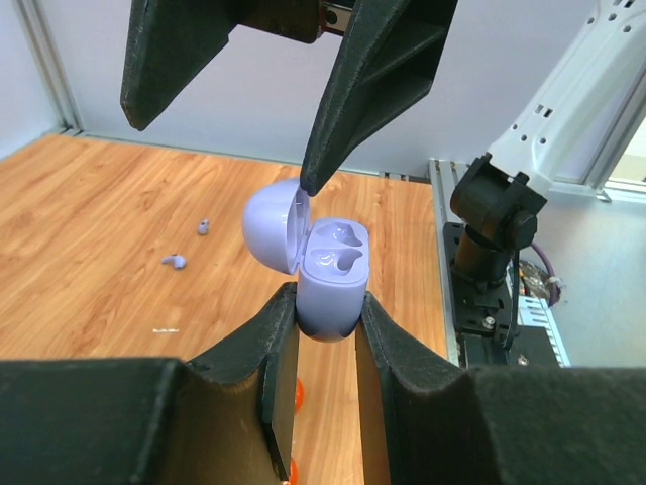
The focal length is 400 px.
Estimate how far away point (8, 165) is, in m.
0.63
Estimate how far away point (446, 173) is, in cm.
72.3
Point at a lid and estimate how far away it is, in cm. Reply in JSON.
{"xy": [277, 212], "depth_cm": 10.9}
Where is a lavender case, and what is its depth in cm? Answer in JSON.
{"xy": [330, 250], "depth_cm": 12.0}
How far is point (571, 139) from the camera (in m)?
0.38
